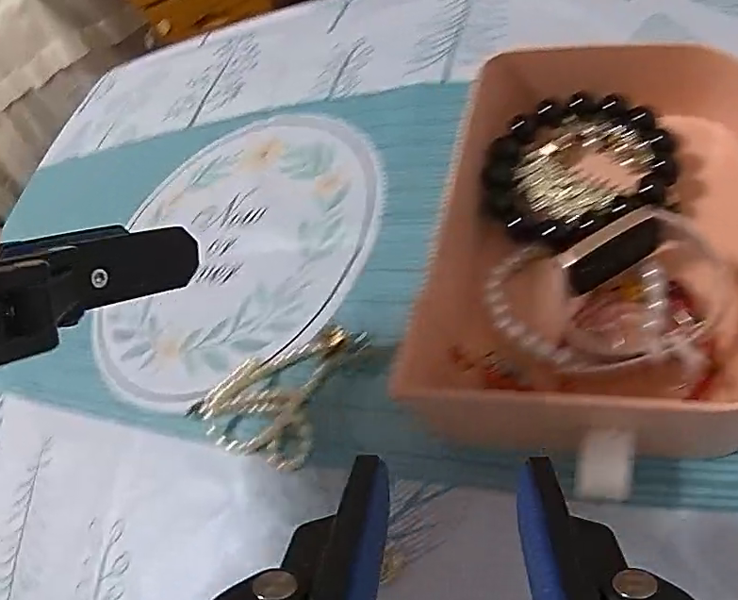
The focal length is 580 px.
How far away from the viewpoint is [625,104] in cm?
23.7

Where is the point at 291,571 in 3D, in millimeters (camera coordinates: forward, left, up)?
(82, 13, -42)

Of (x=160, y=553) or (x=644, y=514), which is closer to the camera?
(x=644, y=514)

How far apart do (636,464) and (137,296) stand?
172 millimetres

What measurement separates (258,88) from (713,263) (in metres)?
0.344

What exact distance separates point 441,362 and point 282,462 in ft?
0.285

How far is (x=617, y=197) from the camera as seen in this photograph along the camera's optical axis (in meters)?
0.215

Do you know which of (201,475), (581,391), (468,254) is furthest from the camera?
(201,475)

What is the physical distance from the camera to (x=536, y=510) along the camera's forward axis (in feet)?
0.313

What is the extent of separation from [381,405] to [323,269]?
8.3cm

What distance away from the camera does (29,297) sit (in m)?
0.105

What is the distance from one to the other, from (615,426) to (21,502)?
333mm

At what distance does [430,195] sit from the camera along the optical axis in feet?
0.931

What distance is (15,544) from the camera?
27.9 cm

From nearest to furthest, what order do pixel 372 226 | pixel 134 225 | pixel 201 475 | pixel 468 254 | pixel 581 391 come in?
pixel 581 391, pixel 468 254, pixel 201 475, pixel 372 226, pixel 134 225

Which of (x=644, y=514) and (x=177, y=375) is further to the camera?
(x=177, y=375)

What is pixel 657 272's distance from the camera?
19.6 centimetres

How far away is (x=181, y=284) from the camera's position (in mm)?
172

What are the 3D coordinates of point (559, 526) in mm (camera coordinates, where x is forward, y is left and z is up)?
(88, -32, -38)

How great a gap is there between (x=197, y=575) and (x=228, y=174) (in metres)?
0.244

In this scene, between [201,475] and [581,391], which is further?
[201,475]

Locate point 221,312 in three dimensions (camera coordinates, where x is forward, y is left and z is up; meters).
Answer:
(0.298, 0.078, -0.006)

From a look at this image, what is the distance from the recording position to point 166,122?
449 millimetres
